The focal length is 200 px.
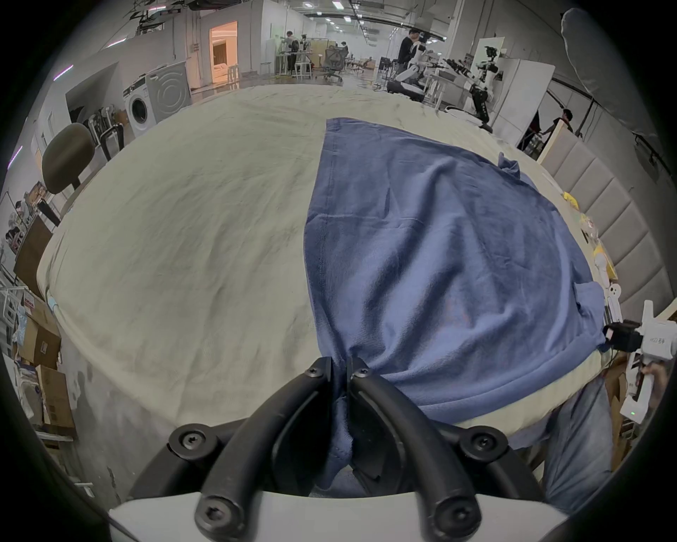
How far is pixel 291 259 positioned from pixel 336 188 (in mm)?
106

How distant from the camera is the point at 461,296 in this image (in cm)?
15.6

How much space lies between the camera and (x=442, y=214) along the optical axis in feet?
0.68

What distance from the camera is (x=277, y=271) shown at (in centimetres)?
15.7

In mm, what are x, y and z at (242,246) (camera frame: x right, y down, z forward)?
(-86, -22, 165)

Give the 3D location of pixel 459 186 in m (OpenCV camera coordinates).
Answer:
(0.187, -0.132, 0.256)

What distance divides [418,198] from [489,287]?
0.13 meters

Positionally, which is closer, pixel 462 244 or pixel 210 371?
pixel 210 371

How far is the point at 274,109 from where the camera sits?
375 mm

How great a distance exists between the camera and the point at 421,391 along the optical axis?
0.11m

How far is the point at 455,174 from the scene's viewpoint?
0.27 meters

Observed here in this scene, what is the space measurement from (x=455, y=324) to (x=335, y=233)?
0.13m

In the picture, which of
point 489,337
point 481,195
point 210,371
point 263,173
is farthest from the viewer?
point 481,195

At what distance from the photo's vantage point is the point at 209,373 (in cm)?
11.1

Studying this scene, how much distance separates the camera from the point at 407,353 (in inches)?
4.90

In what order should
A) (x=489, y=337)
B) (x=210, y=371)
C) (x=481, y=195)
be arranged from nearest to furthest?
(x=210, y=371), (x=489, y=337), (x=481, y=195)

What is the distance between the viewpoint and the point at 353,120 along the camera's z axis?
332 mm

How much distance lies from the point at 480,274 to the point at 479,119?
313.0 centimetres

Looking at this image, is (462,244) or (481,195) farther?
(481,195)

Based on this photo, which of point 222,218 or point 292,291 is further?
point 222,218

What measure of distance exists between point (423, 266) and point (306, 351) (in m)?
0.12

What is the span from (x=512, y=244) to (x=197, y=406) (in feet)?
1.27

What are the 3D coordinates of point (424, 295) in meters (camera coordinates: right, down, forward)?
(0.067, 0.018, 0.148)
